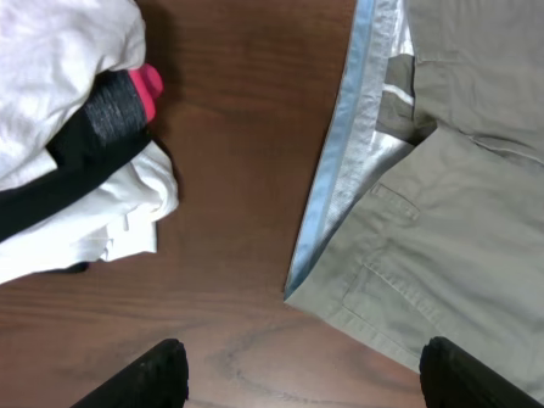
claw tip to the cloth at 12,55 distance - 9.8 inches.
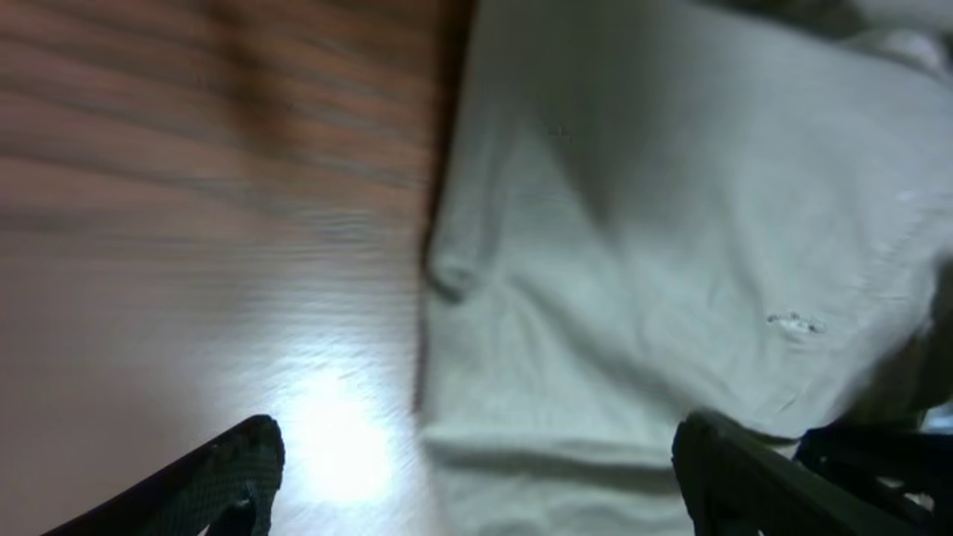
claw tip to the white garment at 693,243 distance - 5.8 inches.
